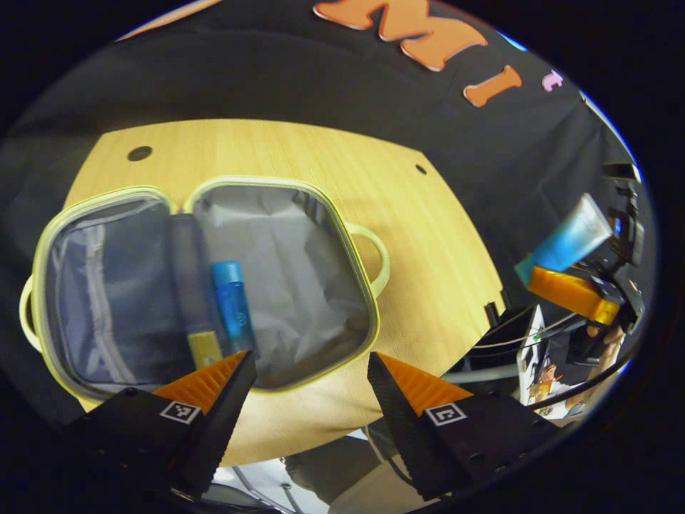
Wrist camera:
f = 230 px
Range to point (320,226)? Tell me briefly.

Looks like 40.1cm.

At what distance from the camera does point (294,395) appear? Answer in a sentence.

It's 27.9cm away.

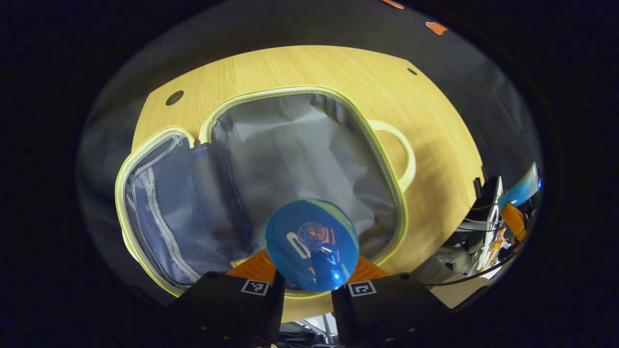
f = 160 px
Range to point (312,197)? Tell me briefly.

Looks like 25.0cm.

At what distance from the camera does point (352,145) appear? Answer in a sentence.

It's 25.6cm away.

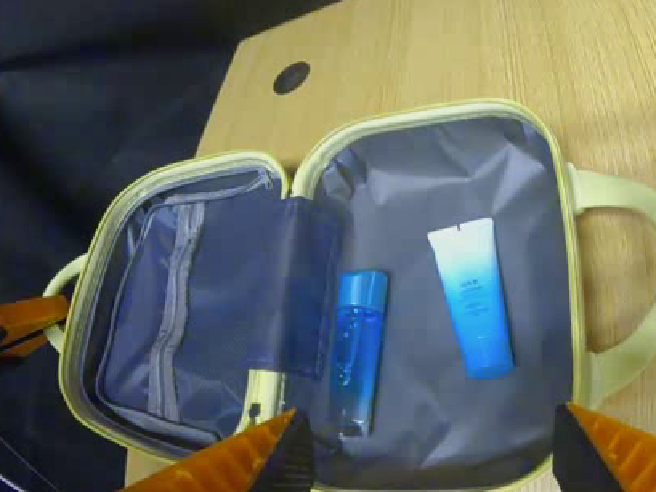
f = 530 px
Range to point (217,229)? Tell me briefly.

Looks like 49.9cm.

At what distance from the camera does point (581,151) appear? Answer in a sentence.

It's 36.7cm away.

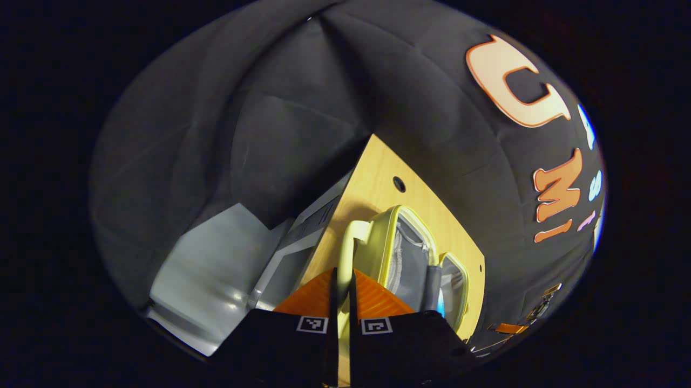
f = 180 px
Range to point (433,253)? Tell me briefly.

Looks like 32.9cm.

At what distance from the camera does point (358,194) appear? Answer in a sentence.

It's 37.0cm away.

